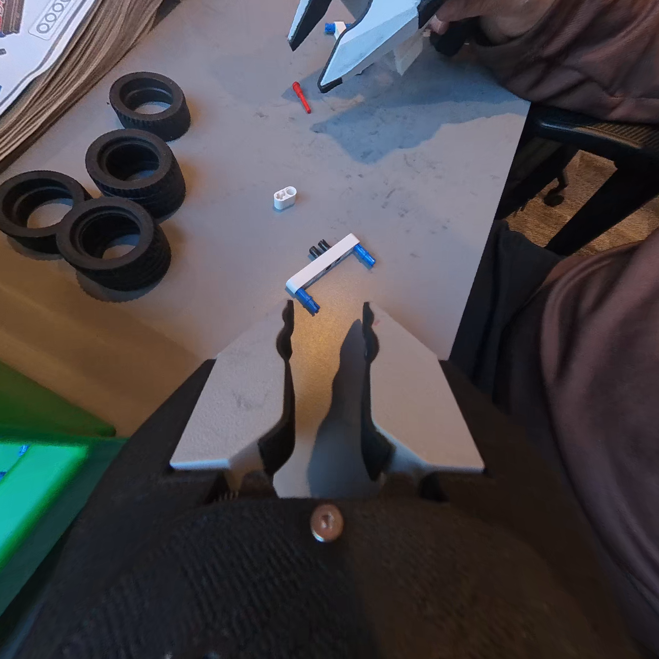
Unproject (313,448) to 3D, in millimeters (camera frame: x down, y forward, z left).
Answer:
(61, 140, 8)

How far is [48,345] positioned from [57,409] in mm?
56

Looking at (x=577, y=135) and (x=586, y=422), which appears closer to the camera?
(x=586, y=422)

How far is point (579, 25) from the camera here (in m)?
0.20

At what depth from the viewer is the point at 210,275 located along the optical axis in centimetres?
15.9

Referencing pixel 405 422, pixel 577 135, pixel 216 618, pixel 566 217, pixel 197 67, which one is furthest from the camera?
pixel 566 217

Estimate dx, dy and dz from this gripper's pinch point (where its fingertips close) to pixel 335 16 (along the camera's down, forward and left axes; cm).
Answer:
(-26.3, 9.3, -0.5)

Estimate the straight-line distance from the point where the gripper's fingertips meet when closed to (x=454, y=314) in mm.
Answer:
84

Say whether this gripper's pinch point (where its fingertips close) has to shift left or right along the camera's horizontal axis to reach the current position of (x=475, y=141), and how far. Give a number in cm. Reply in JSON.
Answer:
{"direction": "right", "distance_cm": 12.0}

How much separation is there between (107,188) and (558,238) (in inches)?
21.33

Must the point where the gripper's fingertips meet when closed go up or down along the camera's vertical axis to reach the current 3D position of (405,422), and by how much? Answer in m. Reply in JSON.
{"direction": "down", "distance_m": 0.039}

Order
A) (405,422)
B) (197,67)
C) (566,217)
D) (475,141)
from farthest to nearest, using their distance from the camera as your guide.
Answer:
(566,217) → (475,141) → (197,67) → (405,422)

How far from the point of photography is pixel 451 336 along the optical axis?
0.560 ft

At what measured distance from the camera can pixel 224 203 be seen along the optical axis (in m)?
0.17

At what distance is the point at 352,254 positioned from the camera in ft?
0.58

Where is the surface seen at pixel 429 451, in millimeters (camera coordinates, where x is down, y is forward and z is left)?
(29, 66, -24)

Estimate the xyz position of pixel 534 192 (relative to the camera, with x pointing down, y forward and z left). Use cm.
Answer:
(-41.4, 83.7, -62.1)

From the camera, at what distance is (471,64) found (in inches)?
10.07

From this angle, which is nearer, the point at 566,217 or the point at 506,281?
the point at 506,281

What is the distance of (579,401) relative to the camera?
189 mm

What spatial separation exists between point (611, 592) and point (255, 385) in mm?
285

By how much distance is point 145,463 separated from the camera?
0.06m

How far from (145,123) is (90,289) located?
0.347 ft

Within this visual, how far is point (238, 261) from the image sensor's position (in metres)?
0.16

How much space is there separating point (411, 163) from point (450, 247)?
74 millimetres

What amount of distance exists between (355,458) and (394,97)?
0.897 feet

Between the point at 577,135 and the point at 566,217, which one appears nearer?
the point at 577,135
